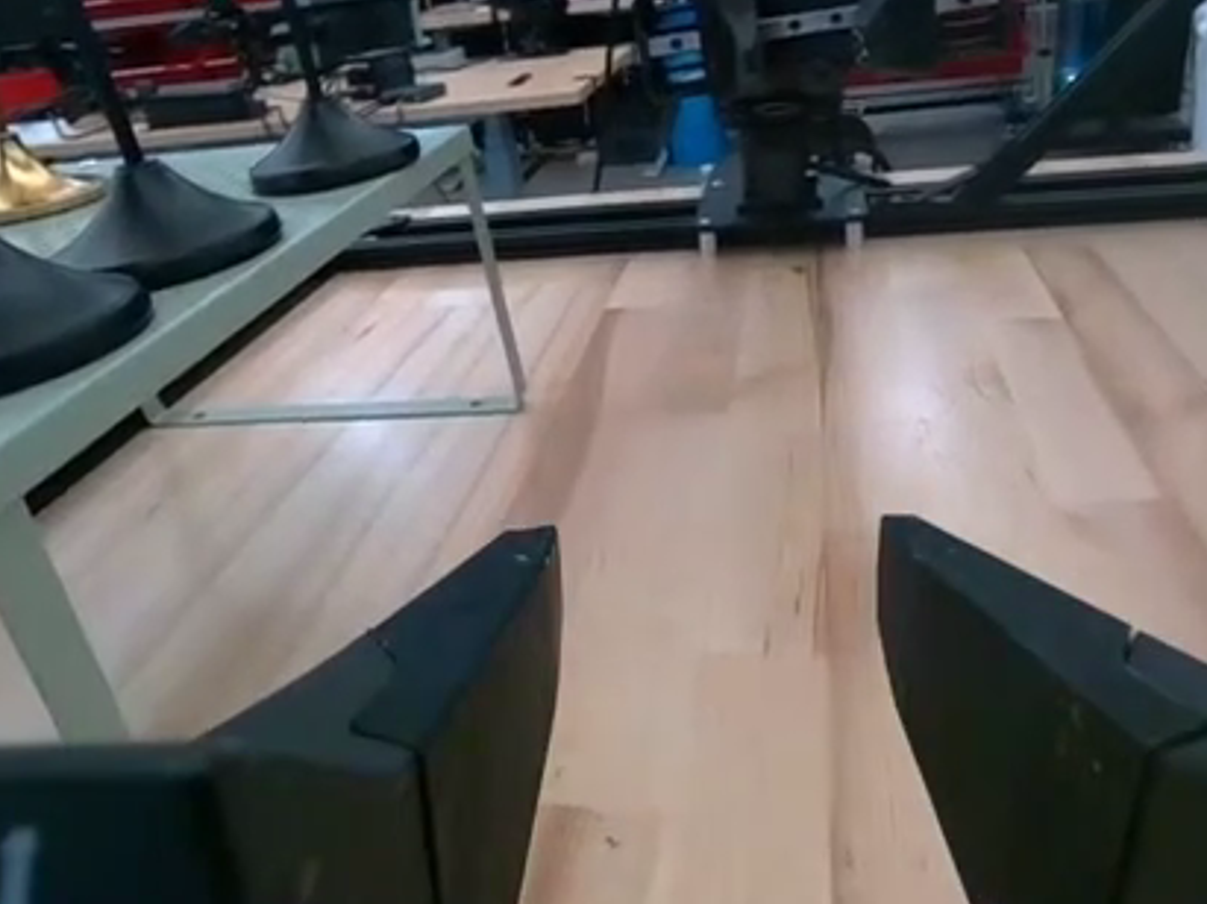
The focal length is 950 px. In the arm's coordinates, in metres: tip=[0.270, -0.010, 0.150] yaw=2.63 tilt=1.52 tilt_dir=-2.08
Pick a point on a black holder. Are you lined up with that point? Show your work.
Black holder: pixel (1, 318)
Where the gripper would land if lowered vertically: below the picture
Gap right in the picture ≈ -0.152 m
Gap up in the picture ≈ 0.107 m
Picture right, in the arm's axes = (cos(yaw), sin(yaw)) = (cos(2.63), sin(2.63)) = (-0.872, 0.490)
Picture up, in the arm's axes = (-sin(yaw), cos(yaw)) = (-0.490, -0.872)
Move = gap right × picture right + gap up × picture up = -0.152 × (-0.872, 0.490) + 0.107 × (-0.490, -0.872) = (0.080, -0.168) m
Target = tip + move = (0.270, -0.010) + (0.080, -0.168) = (0.350, -0.178) m
Length of the move = √(0.080² + (-0.168)²) = 0.186 m
Lined up (within 0.02 m)? 0.186 ≥ 0.02, so no
